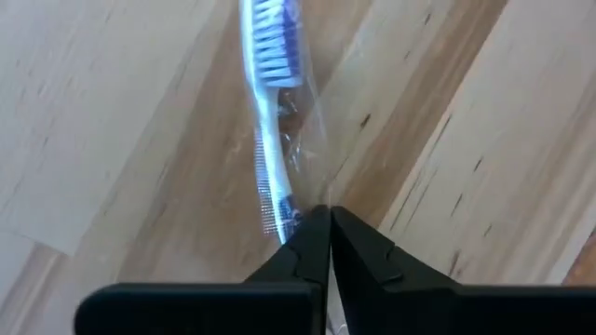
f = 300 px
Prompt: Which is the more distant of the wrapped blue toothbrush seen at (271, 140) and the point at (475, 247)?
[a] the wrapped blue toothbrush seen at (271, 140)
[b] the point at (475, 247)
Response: [b] the point at (475, 247)

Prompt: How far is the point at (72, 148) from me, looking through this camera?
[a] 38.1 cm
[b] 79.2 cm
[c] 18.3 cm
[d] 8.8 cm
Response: [d] 8.8 cm

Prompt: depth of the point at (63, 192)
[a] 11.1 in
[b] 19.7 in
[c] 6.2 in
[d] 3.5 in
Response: [d] 3.5 in

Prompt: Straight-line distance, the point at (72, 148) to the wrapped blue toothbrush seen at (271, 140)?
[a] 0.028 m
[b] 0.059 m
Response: [b] 0.059 m

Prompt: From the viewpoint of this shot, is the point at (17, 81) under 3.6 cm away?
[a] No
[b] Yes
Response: [a] No

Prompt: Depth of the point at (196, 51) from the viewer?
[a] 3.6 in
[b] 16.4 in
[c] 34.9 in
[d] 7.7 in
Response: [a] 3.6 in

